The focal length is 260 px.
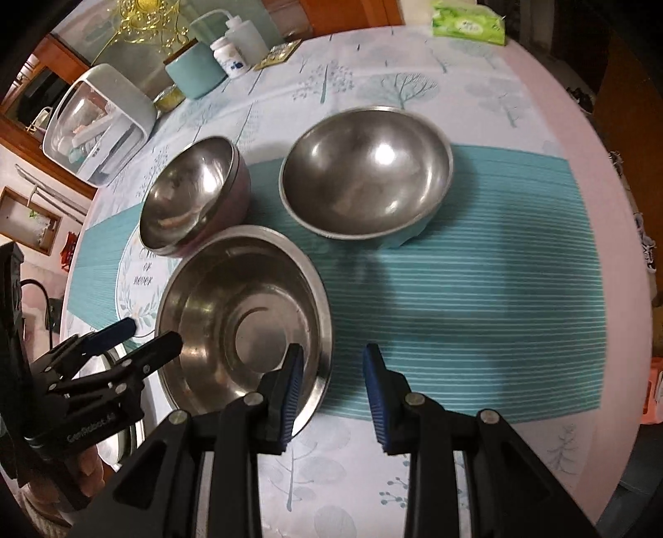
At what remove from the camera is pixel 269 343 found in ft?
0.606

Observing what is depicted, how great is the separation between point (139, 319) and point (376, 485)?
317mm

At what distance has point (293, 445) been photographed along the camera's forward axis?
0.539 ft

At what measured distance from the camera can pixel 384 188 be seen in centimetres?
16.2

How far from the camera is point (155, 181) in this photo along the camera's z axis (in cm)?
20.1

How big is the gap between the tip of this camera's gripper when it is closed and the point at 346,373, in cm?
4.7

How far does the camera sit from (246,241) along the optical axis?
167 millimetres

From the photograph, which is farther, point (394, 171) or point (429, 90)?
point (429, 90)

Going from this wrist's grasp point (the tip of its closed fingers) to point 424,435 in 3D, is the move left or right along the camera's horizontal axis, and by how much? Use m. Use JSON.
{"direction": "right", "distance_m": 0.025}

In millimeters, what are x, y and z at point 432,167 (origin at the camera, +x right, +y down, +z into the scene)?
(59, -70, 132)

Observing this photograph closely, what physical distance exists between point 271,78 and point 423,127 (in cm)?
34.3

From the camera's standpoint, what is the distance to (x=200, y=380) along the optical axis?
17.1cm

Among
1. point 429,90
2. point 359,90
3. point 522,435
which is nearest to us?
point 522,435

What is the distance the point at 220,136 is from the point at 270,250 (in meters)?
0.127

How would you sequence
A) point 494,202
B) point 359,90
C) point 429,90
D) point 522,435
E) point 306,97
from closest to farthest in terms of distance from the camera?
point 522,435, point 494,202, point 429,90, point 359,90, point 306,97

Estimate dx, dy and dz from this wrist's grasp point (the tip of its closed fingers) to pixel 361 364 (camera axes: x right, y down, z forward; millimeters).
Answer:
(19, 18, 38)

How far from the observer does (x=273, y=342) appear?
0.602ft

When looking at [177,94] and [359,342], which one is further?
[177,94]

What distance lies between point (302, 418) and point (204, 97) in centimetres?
59.8

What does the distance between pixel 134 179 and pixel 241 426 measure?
55.8 cm

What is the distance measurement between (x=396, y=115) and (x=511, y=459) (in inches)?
7.57

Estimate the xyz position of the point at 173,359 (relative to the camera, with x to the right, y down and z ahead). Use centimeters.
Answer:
(-12.4, 5.8, 16.3)

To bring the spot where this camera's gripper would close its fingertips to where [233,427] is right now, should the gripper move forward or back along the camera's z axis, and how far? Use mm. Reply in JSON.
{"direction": "back", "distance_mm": 66}

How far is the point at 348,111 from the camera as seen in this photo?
0.502 feet

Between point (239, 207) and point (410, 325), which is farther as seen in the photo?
point (239, 207)

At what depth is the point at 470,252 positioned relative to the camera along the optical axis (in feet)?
0.532

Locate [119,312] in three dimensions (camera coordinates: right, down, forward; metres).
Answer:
(-0.316, 0.040, 0.275)
